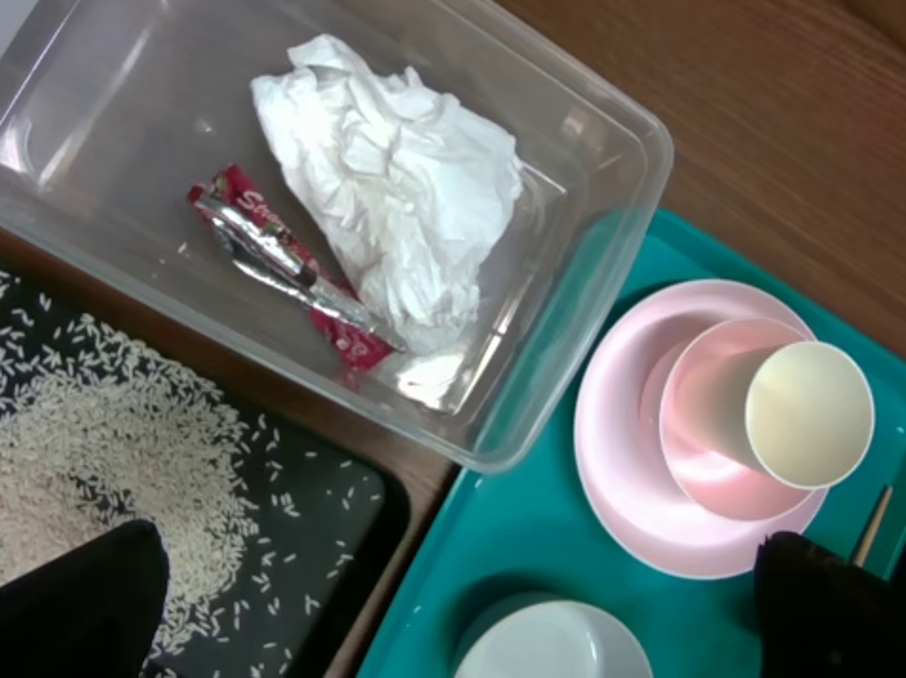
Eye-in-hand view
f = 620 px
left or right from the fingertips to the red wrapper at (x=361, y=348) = left
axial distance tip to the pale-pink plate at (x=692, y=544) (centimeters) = 22.6
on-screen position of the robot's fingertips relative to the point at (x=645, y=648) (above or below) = above
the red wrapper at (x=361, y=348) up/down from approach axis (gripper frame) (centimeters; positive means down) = 8.4
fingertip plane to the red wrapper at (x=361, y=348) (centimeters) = 23.5
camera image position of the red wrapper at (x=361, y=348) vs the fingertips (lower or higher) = higher
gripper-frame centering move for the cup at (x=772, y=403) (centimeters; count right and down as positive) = 16.2, 10.1
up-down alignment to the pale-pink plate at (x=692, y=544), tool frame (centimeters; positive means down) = 22.0
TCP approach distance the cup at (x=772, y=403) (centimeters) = 20.6
